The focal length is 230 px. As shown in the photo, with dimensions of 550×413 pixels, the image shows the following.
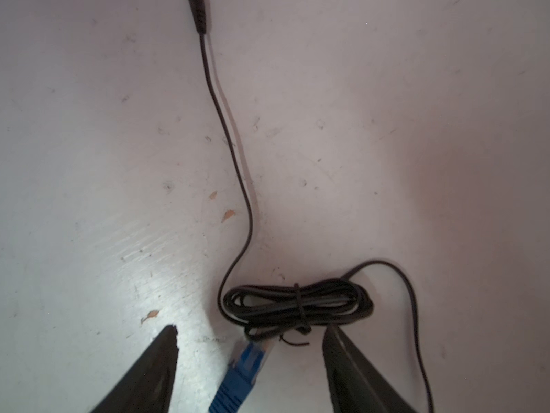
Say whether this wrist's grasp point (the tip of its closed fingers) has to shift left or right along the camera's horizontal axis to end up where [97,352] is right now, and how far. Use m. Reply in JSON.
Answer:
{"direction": "left", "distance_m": 0.081}

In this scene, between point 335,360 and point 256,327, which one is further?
point 256,327

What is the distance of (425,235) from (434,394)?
0.221ft

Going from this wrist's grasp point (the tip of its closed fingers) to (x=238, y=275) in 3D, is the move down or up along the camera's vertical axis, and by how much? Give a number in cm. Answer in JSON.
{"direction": "up", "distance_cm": 1.7}

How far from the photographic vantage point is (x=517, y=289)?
0.119 meters

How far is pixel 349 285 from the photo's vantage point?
4.40 inches

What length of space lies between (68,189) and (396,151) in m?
0.175

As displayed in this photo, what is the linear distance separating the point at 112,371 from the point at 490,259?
0.192 m

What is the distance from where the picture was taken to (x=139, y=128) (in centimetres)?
11.9

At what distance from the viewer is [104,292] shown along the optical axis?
0.113 meters

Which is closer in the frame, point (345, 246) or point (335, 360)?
point (335, 360)

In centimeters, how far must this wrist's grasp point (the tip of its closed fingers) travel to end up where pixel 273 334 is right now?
2.0

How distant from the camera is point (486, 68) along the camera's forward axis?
0.413 feet

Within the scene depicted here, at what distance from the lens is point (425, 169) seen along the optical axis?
0.400 feet

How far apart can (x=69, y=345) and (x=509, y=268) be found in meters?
0.221

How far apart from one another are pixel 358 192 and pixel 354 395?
0.255 ft

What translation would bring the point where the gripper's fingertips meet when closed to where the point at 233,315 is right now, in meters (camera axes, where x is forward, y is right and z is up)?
(0.021, -0.008, -0.001)

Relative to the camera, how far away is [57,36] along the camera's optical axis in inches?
4.76

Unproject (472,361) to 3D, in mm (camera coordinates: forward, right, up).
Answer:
(117, 88, -65)

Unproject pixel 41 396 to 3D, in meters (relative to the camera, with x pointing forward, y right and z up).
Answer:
(0.109, -0.126, -0.096)

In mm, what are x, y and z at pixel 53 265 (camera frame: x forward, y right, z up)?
(113, -123, -31)

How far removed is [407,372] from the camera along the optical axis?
4.55 inches

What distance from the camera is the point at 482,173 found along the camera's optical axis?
12.2 centimetres
